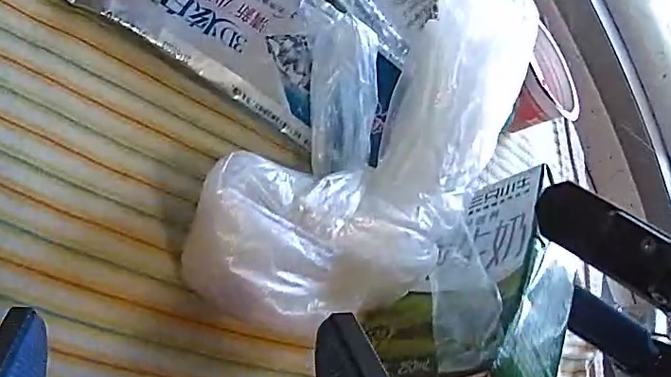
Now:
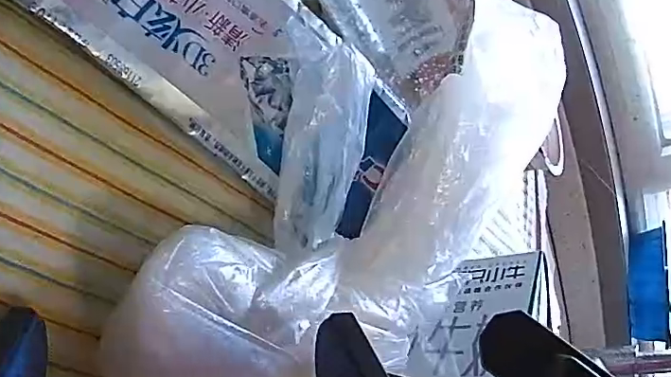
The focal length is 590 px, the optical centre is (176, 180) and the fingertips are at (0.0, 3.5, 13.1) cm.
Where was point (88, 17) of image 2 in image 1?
[145, 16]
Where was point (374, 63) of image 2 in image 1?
[378, 32]
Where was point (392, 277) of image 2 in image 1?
[410, 188]
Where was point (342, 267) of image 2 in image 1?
[367, 183]
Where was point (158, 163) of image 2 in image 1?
[213, 125]
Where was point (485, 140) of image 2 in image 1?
[469, 70]
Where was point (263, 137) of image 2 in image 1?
[294, 97]
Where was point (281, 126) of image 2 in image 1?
[307, 87]
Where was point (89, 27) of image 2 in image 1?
[147, 23]
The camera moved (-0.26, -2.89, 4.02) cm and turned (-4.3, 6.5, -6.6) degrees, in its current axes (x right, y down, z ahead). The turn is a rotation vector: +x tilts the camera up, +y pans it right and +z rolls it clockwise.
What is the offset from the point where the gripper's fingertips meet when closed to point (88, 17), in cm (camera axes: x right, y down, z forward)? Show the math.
Same point in image 1: (145, 16)
Lens distortion: small
Corrected for the turn = (145, 16) rotated by (4.3, -6.5, 6.6) degrees = (98, -41)
Parallax in y = -41 - 17 = -58 px
Pixels from centre = -41 - 180 = -221 px
Depth = (focal length * move down - pixels from centre * move ahead) / parallax = (590 * (-2.89) - (-221) * 4.02) / (-58) = (-1705.1 - (-888.42)) / (-58) = -816.68 / (-58) = 14.1 cm
Right of the camera ≈ -2.2 cm
Down from the camera ≈ -4.1 cm
Offset = (right, down, depth) - fingertips = (-2.2, -4.1, 14.1) - (0.0, 3.5, 13.1) = (-2.2, -7.6, 1.0) cm
Between the fingers? no
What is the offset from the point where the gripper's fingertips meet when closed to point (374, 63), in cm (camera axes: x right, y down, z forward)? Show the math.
Same point in image 1: (378, 32)
Lens distortion: noticeable, but triangulation still works here
Corrected for the turn = (378, 32) rotated by (4.3, -6.5, 6.6) degrees = (327, 10)
Parallax in y = 10 - 63 = -53 px
Pixels from centre = 10 - 180 = -170 px
Depth = (focal length * move down - pixels from centre * move ahead) / parallax = (590 * (-2.89) - (-170) * 4.02) / (-53) = (-1705.1 - (-683.4)) / (-53) = -1021.7 / (-53) = 19.3 cm
Right of the camera ≈ 6.9 cm
Down from the camera ≈ -4.0 cm
Offset = (right, down, depth) - fingertips = (6.9, -4.0, 19.3) - (0.0, 3.5, 13.1) = (6.9, -7.5, 6.2) cm
Between the fingers? no
